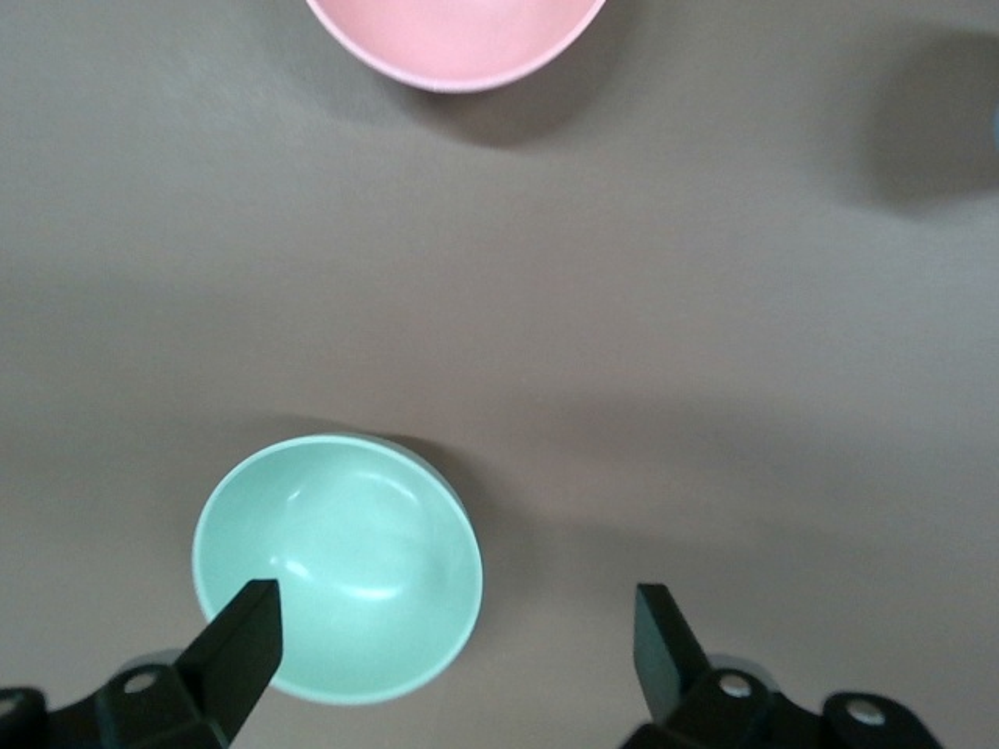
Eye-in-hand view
fingertip-to-pale green bowl at 348,518 lateral offset: 71 mm left
the pale green bowl at 348,518 offset from the jaw tips along pointing direction: 159 mm
